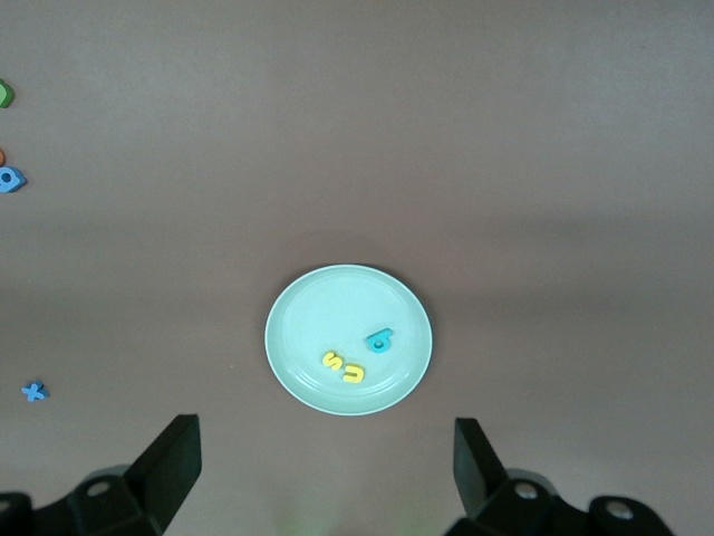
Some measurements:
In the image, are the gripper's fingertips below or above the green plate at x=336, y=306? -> below
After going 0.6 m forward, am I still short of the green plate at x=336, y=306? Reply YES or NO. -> NO
